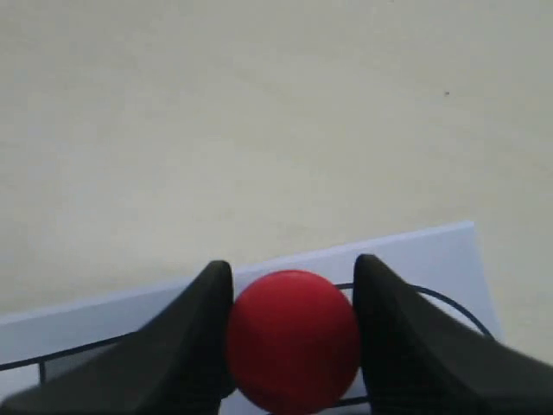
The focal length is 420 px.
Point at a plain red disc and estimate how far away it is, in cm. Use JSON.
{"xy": [295, 350], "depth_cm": 9.9}
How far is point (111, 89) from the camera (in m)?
0.217
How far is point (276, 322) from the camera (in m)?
0.101
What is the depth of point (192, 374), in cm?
7.5
